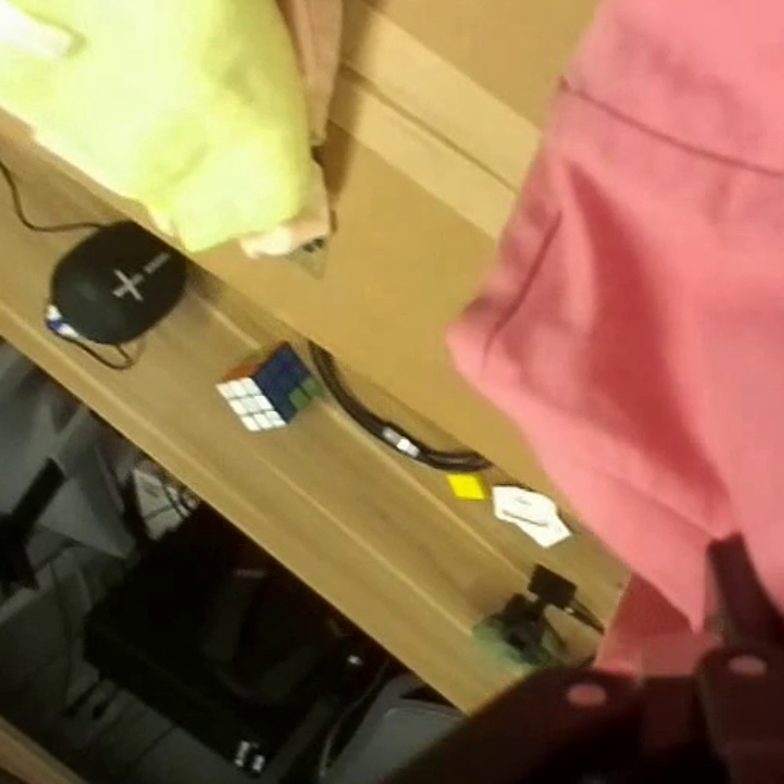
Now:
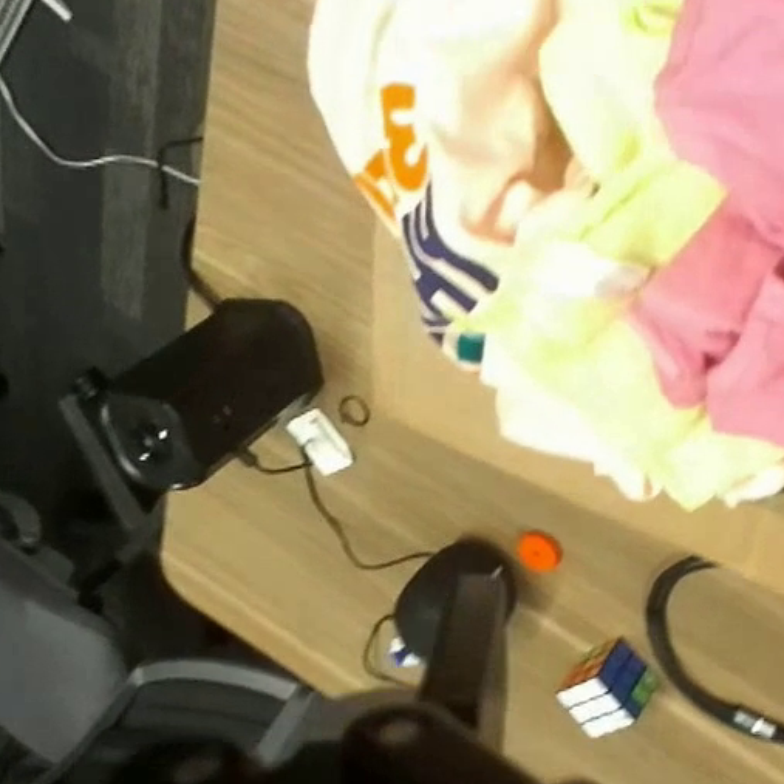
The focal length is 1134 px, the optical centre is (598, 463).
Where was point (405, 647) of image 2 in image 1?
[61, 316]
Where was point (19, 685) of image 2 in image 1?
out of view
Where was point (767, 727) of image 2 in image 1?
[411, 446]
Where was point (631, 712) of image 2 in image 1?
[283, 413]
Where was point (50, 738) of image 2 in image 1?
out of view
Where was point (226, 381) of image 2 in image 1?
out of view
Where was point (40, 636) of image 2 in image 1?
out of view
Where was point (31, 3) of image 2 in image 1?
out of view
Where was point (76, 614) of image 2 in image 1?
out of view
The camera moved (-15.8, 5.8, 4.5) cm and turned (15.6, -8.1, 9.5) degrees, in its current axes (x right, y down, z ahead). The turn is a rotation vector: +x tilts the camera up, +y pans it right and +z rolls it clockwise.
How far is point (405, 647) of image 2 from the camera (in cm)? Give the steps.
Same point in image 1: (61, 316)
Lens distortion: small
Corrected for the turn = (61, 316) rotated by (-15.6, 8.1, -9.5) degrees = (250, 700)
Disparity in x = 250 - 405 = -155 px
Pixels from centre = 250 - 598 = -348 px
Depth = (focal length × move right - pixels from centre × move ahead) / disparity = (1134 × (-15.8) - (-348) × 4.5) / (-155) = (-17917.2 - (-1566)) / (-155) = -16351.2 / (-155) = 105.5 cm
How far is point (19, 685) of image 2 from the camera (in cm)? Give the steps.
Same point in image 1: out of view, so can't triangulate
Depth by eye ≈ 223.3 cm
